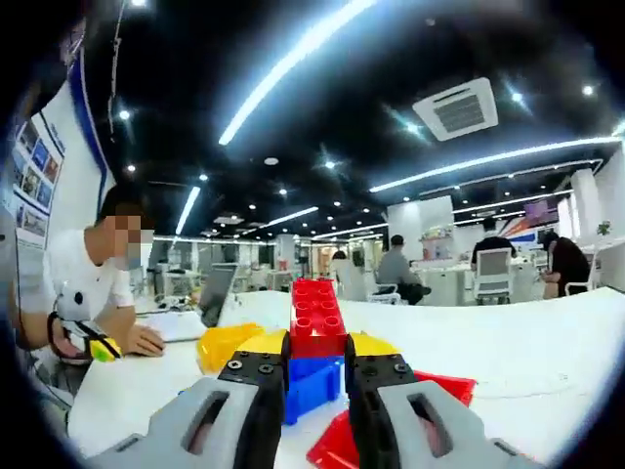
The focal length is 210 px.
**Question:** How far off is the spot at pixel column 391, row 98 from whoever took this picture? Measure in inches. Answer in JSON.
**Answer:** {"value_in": 72}

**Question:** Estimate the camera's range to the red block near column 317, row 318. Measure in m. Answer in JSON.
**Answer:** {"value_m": 0.12}

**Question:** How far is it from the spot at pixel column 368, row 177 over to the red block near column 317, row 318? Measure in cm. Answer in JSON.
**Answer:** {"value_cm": 406}

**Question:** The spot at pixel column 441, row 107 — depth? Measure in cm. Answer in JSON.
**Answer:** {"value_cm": 155}

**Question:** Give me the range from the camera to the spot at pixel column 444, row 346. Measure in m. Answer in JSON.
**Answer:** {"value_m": 0.40}

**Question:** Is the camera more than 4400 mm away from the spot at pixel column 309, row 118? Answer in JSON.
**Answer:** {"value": false}

